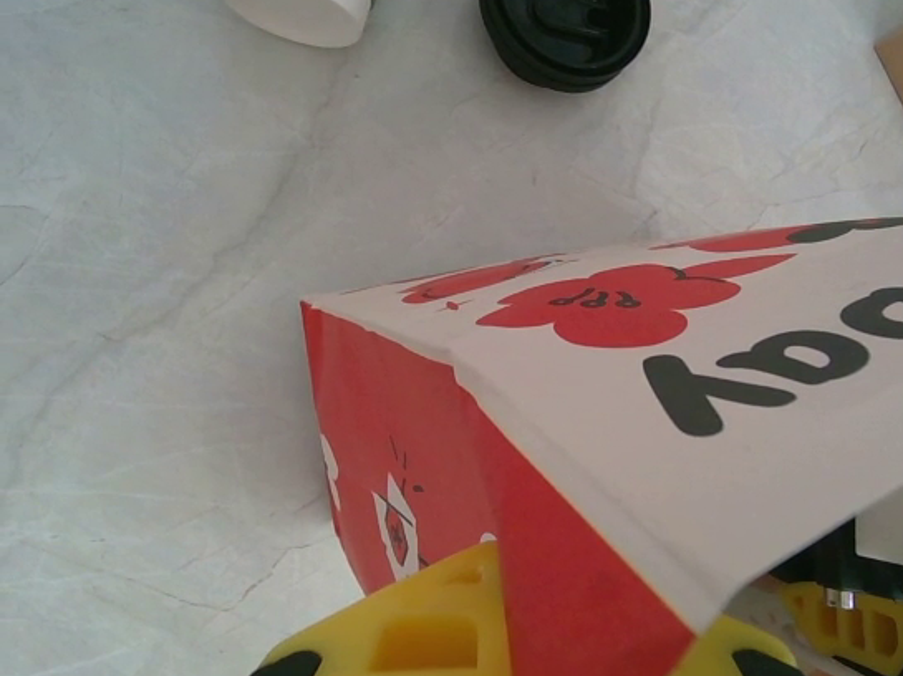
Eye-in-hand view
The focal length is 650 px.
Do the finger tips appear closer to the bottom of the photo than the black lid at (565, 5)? Yes
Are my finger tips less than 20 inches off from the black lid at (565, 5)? Yes
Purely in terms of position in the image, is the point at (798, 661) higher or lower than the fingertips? Lower
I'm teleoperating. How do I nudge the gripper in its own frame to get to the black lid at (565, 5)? 1.0 inches right, then 3.1 inches up, then 12.6 inches forward
